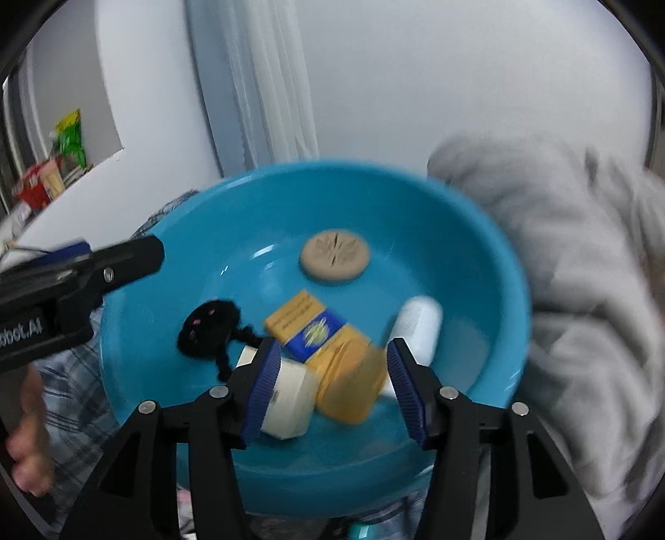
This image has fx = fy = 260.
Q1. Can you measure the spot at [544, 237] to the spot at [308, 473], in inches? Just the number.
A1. 8.3

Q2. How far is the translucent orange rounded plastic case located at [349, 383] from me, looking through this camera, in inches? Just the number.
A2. 7.0

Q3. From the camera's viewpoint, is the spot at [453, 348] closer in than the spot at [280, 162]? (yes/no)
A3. Yes

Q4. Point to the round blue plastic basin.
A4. [491, 265]

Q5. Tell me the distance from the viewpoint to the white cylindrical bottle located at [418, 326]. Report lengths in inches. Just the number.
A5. 7.3

